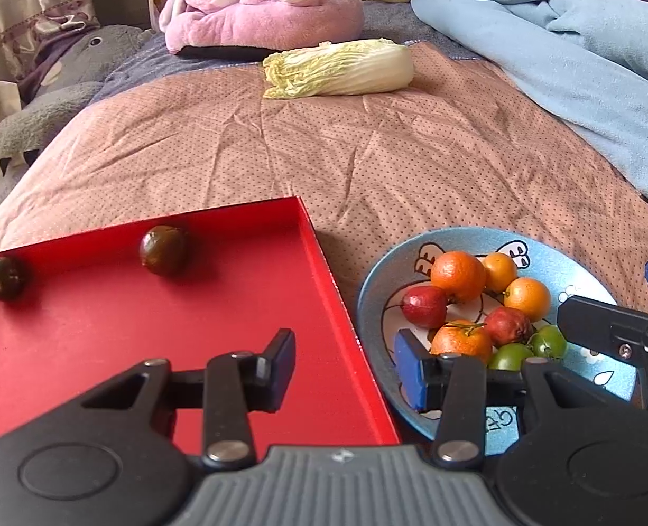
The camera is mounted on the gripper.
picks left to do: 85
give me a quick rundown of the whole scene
The camera looks over black gripper parts at a bed with a brownish-pink dotted sheet. A shallow tray with two dark round items sits on the left, and a plate of mixed small fruits sits on the right. A cabbage lies further back, with soft toys and a blanket around the edges.
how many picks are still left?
85 picks
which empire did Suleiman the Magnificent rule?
Suleiman the Magnificent ruled the Ottoman Empire.
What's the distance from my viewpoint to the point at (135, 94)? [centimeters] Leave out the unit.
51.5
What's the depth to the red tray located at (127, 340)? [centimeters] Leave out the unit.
25.1
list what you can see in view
A red tray with two dark round items, a patterned plate of small fruits, a leafy cabbage, bedding, a pink plush item, a grey plush toy and black gripper parts.
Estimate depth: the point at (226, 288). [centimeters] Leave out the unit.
28.7
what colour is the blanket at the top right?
Light blue
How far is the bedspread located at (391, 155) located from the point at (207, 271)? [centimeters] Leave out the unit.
22.7
